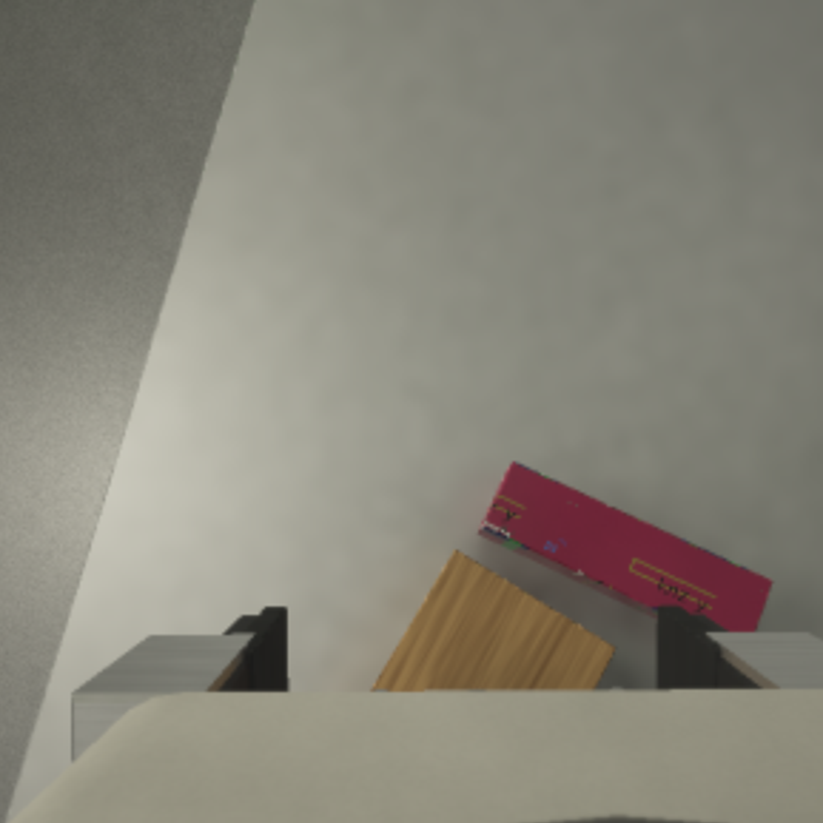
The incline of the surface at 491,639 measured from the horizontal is 0°.
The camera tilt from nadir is 16°.
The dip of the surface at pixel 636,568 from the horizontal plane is 0°.
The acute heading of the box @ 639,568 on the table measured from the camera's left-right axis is 26°.
